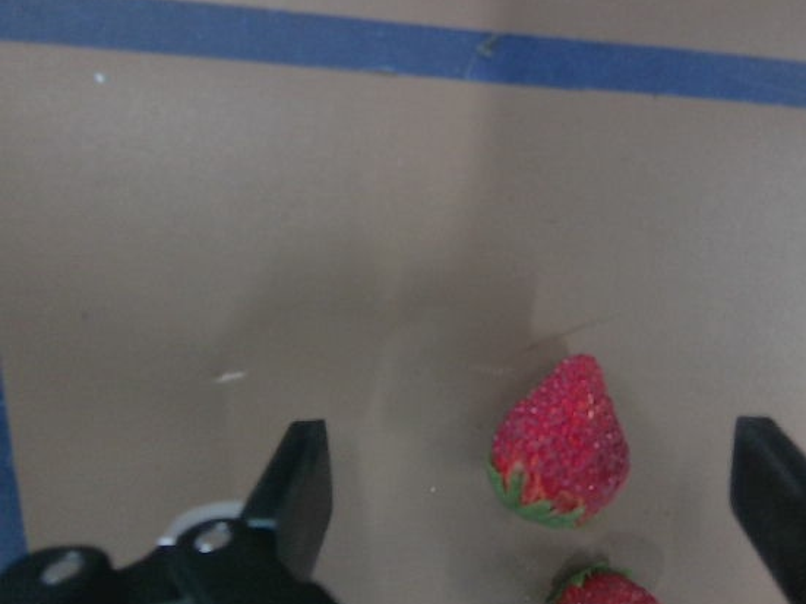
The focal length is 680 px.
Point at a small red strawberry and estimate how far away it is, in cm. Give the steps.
Position in the image: (560, 457)
Endpoints: (508, 504), (612, 406)
Span in pixels = sqrt((612 - 508)^2 + (504 - 406)^2) = 143 px
Real span ≈ 3.2 cm
Depth = focal length * real span / span in pixels = 680 * 3.2 / 143 = 15.2 cm
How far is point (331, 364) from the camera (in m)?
0.155
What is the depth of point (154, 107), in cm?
12.9
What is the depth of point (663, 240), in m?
0.160
